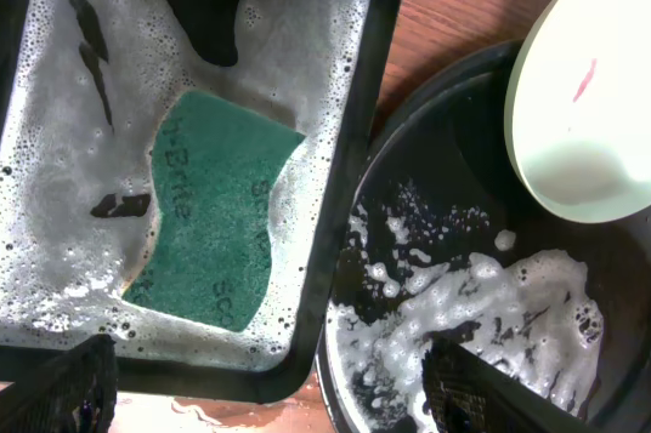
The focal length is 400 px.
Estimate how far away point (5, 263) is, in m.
0.199
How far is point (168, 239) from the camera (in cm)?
19.9
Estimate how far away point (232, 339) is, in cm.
23.4
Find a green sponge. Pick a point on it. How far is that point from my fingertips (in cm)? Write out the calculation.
Where the fingertips would meet: pixel (266, 358), depth: about 9.5 cm
Green sponge: pixel (224, 149), depth: about 20.3 cm
Forward = object depth - fingertip depth = 20.3 - 9.5 = 10.8 cm
Right of the fingertips: about -2.3 cm
Down from the fingertips: about -7.0 cm
Straight-line distance = sqrt(forward^2 + right^2 + down^2) = sqrt(10.8^2 + (-2.3)^2 + (-7.0)^2) = 13.1 cm
